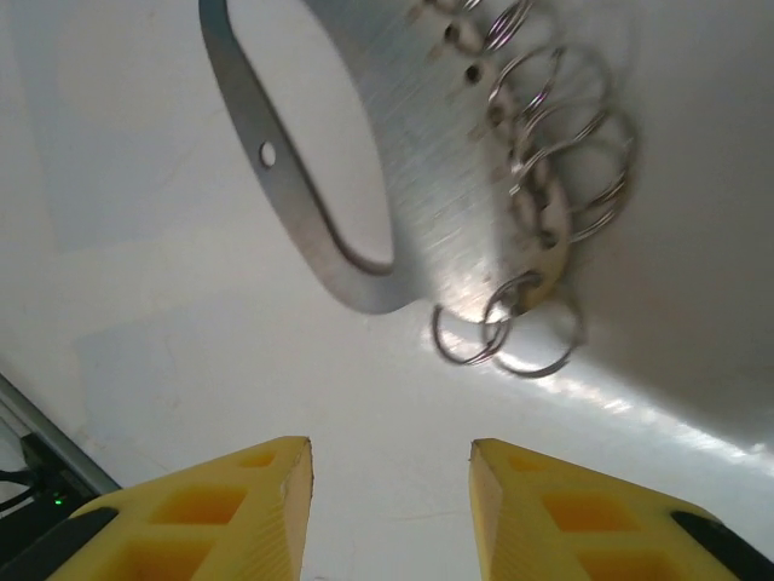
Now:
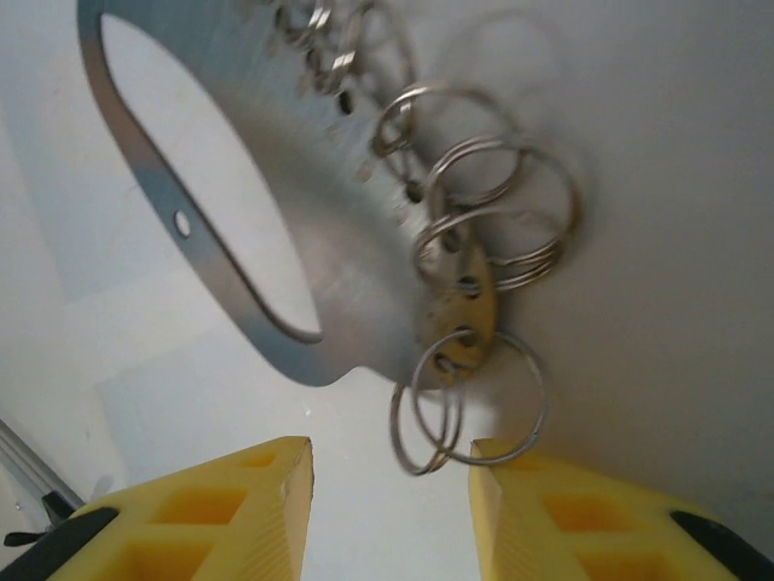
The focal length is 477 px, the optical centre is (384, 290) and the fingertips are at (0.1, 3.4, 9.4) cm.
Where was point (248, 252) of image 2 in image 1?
[330, 184]
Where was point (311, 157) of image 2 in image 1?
[426, 115]
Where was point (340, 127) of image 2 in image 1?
[462, 94]
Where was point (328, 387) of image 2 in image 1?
[385, 315]
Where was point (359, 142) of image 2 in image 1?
[476, 108]
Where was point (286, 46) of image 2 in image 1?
[428, 14]
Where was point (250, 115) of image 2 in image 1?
[374, 69]
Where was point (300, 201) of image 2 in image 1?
[404, 148]
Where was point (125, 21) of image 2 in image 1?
out of view
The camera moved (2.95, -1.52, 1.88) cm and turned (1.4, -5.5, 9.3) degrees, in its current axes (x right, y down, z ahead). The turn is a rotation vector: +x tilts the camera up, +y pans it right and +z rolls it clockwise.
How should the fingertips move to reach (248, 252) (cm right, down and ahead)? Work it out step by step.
In image 1: (330, 184)
Lens distortion: small
Corrected for the turn = (330, 184) rotated by (-1.4, 5.5, -9.3) degrees = (361, 203)
Parallax in x = 361 - 248 = 113 px
Pixels from centre = 361 - 384 = -23 px
Depth = (focal length · move right - pixels from centre · move ahead) / parallax = (477 · 2.95 - (-23) · 1.88) / 113 = (1407.15 - (-43.24)) / 113 = 1450.39 / 113 = 12.8 cm
Right of the camera = (x - centre x) · depth / focal length = (248 - 384) · 12.8 / 477 = -3.6 cm
Down from the camera = (y - centre y) · depth / focal length = (252 - 290) · 12.8 / 477 = -1.0 cm
Offset = (right, down, depth) - fingertips = (-3.6, -1.0, 12.8) - (0.1, 3.4, 9.4) = (-3.7, -4.4, 3.4) cm
Between the fingers? no
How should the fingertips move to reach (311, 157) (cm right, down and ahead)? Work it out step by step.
In image 1: (426, 115)
Lens distortion: small
Corrected for the turn = (426, 115) rotated by (-1.4, 5.5, -9.3) degrees = (444, 118)
Parallax in x = 444 - 311 = 133 px
Pixels from centre = 444 - 384 = 60 px
Depth = (focal length · move right - pixels from centre · move ahead) / parallax = (477 · 2.95 - 60 · 1.88) / 133 = (1407.15 - 112.8) / 133 = 1294.35 / 133 = 9.7 cm
Right of the camera = (x - centre x) · depth / focal length = (311 - 384) · 9.7 / 477 = -1.5 cm
Down from the camera = (y - centre y) · depth / focal length = (157 - 290) · 9.7 / 477 = -2.7 cm
Offset = (right, down, depth) - fingertips = (-1.5, -2.7, 9.7) - (0.1, 3.4, 9.4) = (-1.6, -6.1, 0.3) cm
Between the fingers? no
